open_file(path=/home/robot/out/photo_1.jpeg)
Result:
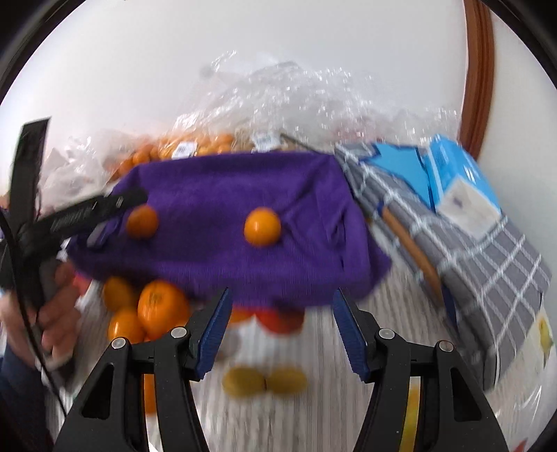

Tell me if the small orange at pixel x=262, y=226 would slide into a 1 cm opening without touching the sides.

nope

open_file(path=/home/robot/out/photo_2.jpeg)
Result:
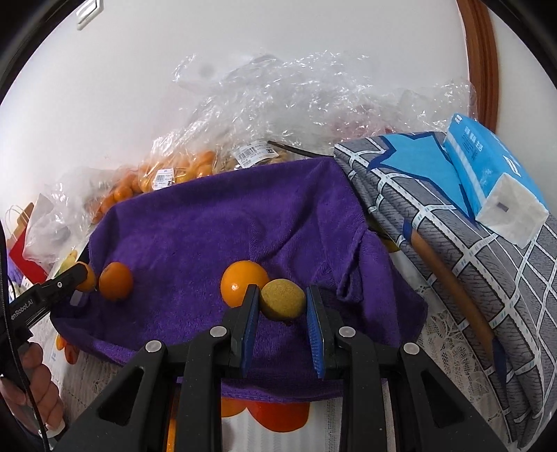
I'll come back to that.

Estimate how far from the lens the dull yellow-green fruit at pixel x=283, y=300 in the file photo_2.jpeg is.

10.5 cm

